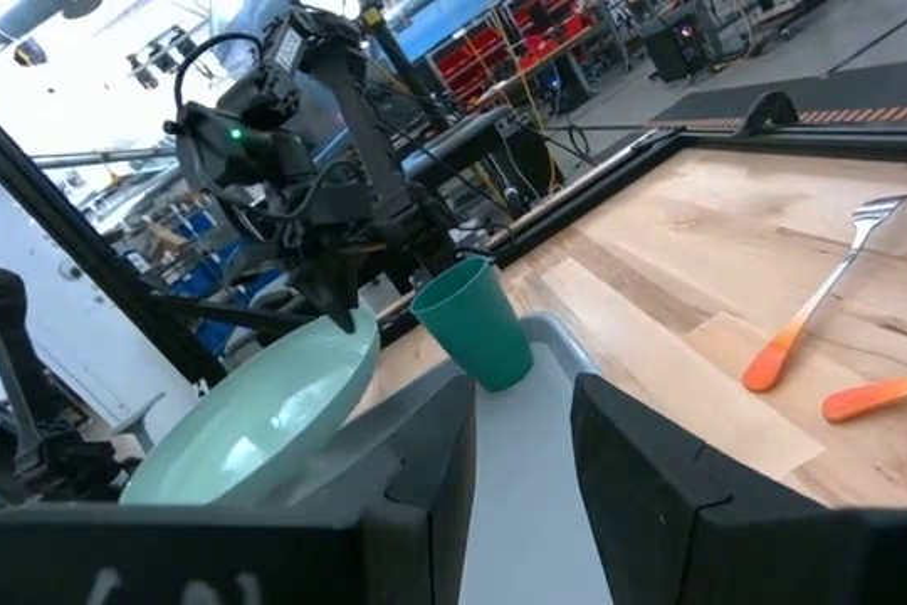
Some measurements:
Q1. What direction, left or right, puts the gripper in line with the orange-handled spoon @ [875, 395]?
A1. Right.

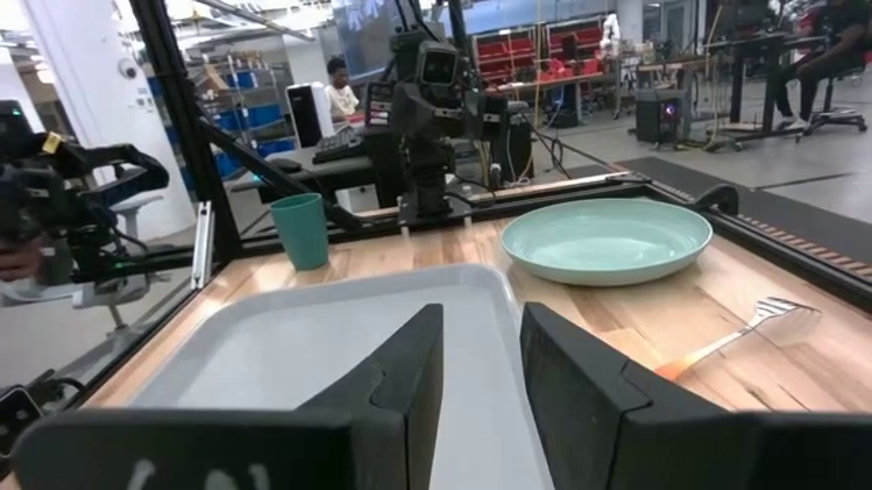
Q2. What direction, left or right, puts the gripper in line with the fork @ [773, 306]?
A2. Right.

